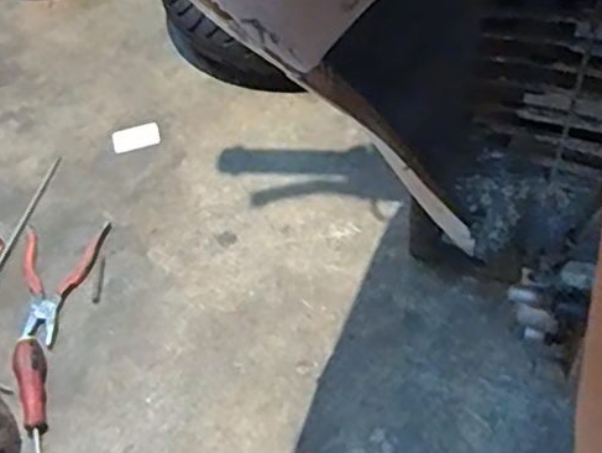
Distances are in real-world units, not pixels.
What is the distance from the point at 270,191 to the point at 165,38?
1.430 ft

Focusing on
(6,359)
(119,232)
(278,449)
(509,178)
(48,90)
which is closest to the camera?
(509,178)

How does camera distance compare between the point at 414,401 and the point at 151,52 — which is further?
the point at 151,52

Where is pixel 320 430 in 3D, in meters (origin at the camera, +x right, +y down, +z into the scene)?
(0.022, 0.226, 0.888)

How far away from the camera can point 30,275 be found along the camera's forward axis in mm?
1042

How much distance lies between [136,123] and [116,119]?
0.114 feet

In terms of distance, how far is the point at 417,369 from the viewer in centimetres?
92.4

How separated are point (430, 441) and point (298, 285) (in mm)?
256

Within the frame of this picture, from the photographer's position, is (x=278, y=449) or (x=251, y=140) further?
(x=251, y=140)

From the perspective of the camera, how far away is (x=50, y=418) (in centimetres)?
92.3

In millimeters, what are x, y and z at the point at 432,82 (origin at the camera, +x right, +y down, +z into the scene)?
(102, -113, 590)

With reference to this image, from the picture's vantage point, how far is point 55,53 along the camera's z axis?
135.8 centimetres

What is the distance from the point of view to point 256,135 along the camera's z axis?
1.185 m

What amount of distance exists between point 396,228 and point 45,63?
2.357ft

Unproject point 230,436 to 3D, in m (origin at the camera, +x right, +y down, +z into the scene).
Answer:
(-0.080, 0.234, 0.894)

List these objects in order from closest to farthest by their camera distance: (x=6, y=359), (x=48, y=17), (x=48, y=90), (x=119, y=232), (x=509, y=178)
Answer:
(x=509, y=178) → (x=6, y=359) → (x=119, y=232) → (x=48, y=90) → (x=48, y=17)

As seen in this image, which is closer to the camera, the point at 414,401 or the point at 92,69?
the point at 414,401

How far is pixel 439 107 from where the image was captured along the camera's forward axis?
0.603 m

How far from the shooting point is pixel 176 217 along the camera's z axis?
3.591ft

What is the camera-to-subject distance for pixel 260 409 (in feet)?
2.980

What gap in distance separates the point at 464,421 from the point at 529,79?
0.440 metres

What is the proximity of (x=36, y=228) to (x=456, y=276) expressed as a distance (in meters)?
0.592

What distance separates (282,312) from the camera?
987mm
